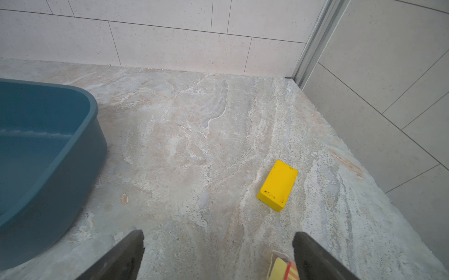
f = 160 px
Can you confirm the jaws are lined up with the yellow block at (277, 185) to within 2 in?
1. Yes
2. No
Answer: 2
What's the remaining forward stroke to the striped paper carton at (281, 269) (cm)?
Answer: 1.5 cm.
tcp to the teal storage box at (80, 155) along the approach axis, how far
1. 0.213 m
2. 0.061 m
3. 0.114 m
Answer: 2
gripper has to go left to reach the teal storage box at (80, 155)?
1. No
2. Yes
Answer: 2
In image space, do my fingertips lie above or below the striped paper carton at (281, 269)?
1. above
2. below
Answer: 1
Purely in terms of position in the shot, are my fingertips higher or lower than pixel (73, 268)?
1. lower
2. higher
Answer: 2
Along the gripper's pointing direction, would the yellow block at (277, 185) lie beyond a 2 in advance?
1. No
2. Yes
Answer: 2
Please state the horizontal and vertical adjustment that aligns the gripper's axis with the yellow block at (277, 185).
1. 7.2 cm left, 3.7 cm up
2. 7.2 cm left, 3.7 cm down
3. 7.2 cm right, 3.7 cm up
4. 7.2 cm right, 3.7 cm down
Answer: 4
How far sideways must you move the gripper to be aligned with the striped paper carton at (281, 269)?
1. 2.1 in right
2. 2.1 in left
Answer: 1
